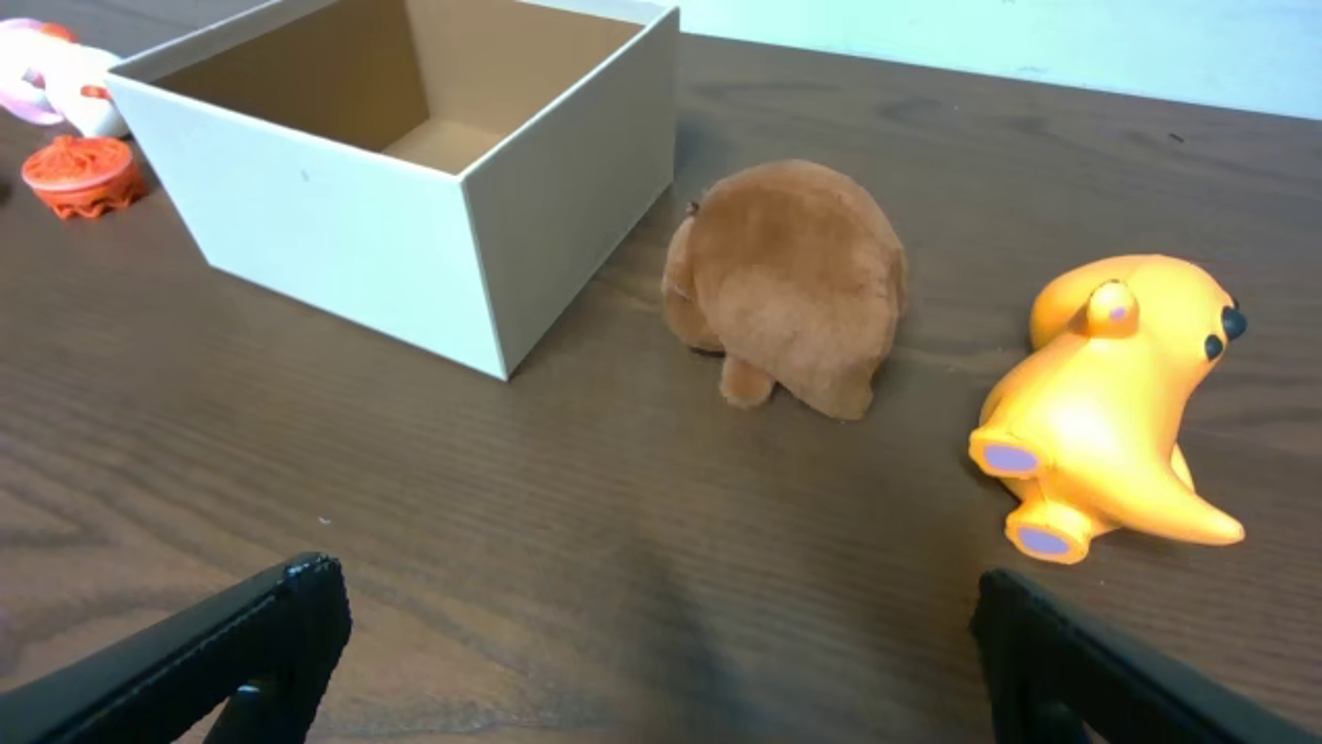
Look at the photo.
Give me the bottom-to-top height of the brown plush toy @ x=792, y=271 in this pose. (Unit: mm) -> 87
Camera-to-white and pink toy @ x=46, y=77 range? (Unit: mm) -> 408
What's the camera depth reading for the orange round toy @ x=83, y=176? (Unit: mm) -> 363
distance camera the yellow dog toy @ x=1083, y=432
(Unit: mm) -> 211
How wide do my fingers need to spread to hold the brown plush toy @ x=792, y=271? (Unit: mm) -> 93
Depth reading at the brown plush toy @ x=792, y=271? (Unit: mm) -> 244
